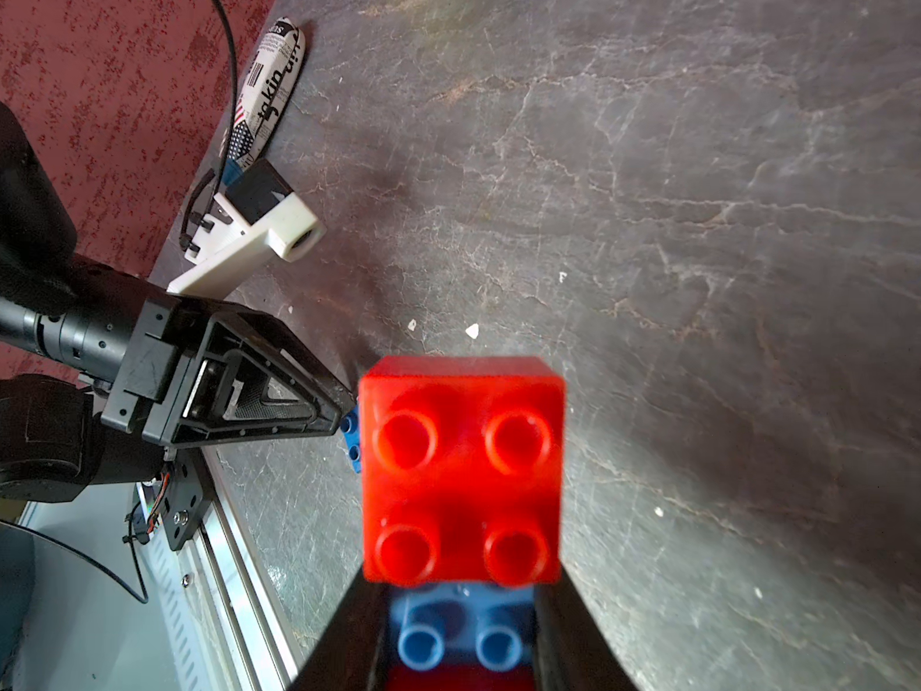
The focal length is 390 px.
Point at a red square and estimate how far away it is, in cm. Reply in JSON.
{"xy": [460, 418], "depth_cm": 6.0}
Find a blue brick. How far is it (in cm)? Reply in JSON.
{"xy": [452, 622], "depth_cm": 7.0}
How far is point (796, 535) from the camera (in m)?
0.144
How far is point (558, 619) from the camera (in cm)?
6.9
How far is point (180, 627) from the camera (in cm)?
34.5
